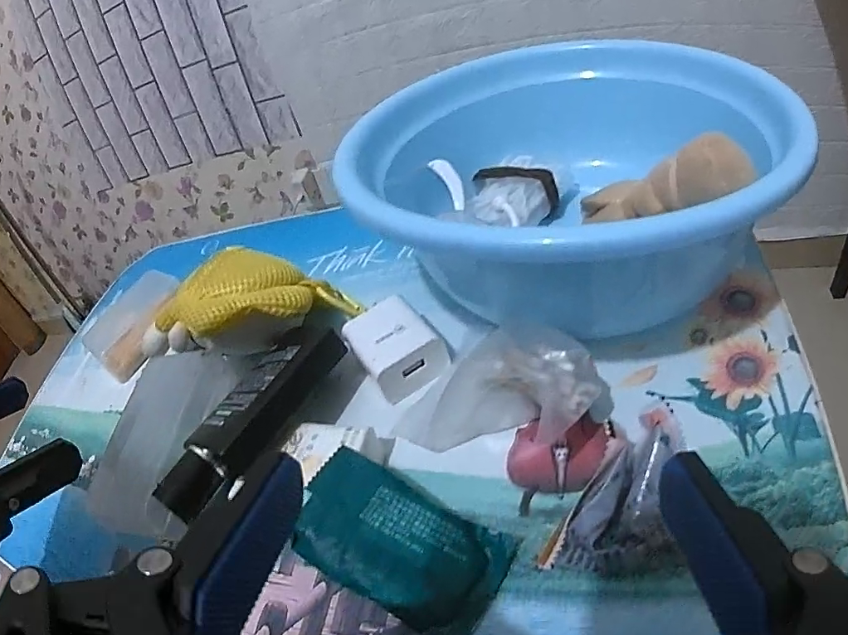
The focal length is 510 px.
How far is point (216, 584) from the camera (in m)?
0.066
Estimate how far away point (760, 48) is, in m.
0.660
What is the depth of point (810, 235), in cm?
90.3
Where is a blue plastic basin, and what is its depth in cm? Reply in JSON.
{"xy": [604, 109], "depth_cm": 33.7}
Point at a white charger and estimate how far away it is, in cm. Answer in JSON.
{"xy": [402, 352], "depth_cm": 23.9}
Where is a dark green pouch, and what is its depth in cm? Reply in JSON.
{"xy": [378, 536], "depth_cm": 17.7}
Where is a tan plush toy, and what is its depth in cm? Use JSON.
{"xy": [705, 169], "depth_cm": 20.0}
